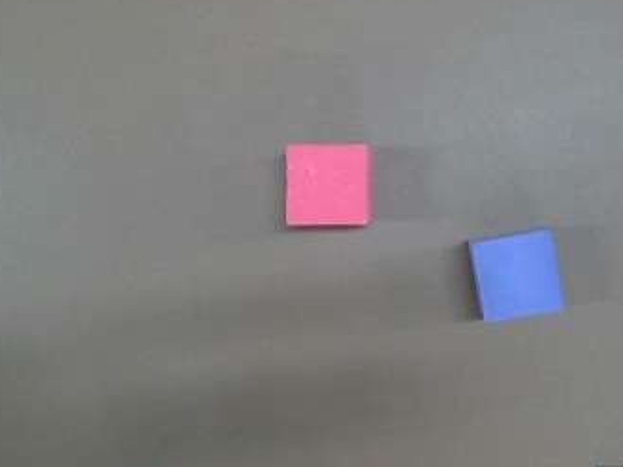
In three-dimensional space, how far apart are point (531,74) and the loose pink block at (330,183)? I'd say 188 millimeters.
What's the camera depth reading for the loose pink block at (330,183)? The depth is 536 millimeters.
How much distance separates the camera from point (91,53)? I'd say 619 millimeters.
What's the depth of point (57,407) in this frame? Roughly 639 millimeters.
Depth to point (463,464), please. 590 millimeters or so.
